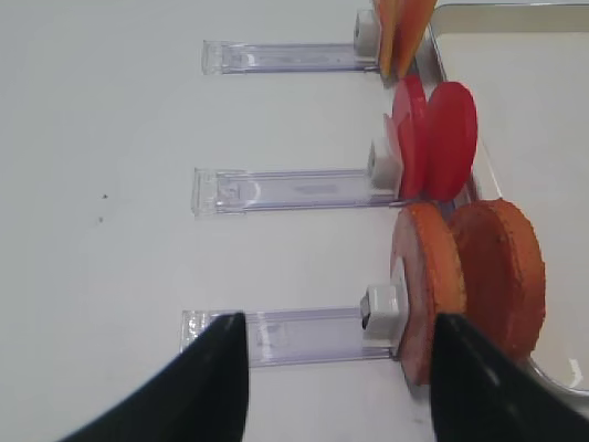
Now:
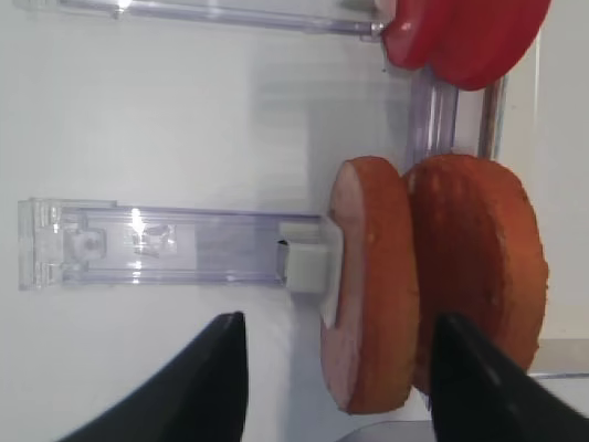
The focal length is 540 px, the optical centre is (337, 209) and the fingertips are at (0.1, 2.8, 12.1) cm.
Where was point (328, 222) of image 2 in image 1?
[393, 268]
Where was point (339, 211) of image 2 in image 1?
[399, 251]
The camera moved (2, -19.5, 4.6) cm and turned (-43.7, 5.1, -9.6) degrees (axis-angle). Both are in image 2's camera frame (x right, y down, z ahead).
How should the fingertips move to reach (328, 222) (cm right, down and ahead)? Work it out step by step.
Match in image 1: (393, 268)
Lens distortion: small
Corrected for the turn = (393, 268) rotated by (43.7, -5.1, 9.6) degrees = (379, -194)
Parallax in y = -194 - 222 = -416 px
Pixels from centre = -194 - 209 = -403 px
Depth = (focal length * move down - pixels from centre * move ahead) / parallax = (540 * (-19.5) - (-403) * 4.6) / (-416) = (-10530 - (-1853.8)) / (-416) = -8676.2 / (-416) = 20.9 cm
Right of the camera = (x - centre x) * depth / focal length = (328 - 337) * 20.9 / 540 = -0.3 cm
Down from the camera = (y - centre y) * depth / focal length = (222 - 209) * 20.9 / 540 = 0.5 cm
Offset = (right, down, depth) - fingertips = (-0.3, 0.5, 20.9) - (0.1, 2.8, 12.1) = (-0.4, -2.3, 8.8) cm
Would closing now pinch that exact spot? no
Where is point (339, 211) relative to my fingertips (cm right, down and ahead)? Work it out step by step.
Match in image 1: (399, 251)
Lens distortion: small
Corrected for the turn = (399, 251) rotated by (43.7, -5.1, 9.6) degrees = (391, -219)
Parallax in y = -219 - 211 = -430 px
Pixels from centre = -219 - 209 = -428 px
Depth = (focal length * move down - pixels from centre * move ahead) / parallax = (540 * (-19.5) - (-428) * 4.6) / (-430) = (-10530 - (-1968.8)) / (-430) = -8561.2 / (-430) = 19.9 cm
Right of the camera = (x - centre x) * depth / focal length = (339 - 337) * 19.9 / 540 = 0.1 cm
Down from the camera = (y - centre y) * depth / focal length = (211 - 209) * 19.9 / 540 = 0.1 cm
Offset = (right, down, depth) - fingertips = (0.1, 0.1, 19.9) - (0.1, 2.8, 12.1) = (0.0, -2.7, 7.8) cm
Would closing now pinch that exact spot? no
